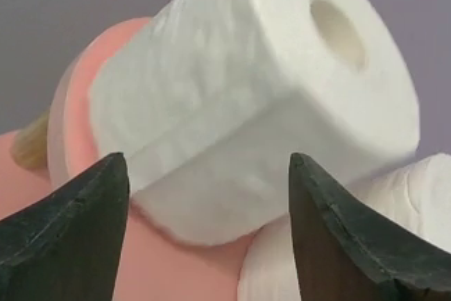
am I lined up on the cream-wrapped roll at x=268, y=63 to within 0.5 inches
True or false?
False.

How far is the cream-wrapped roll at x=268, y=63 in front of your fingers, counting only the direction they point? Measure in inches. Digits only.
2.1

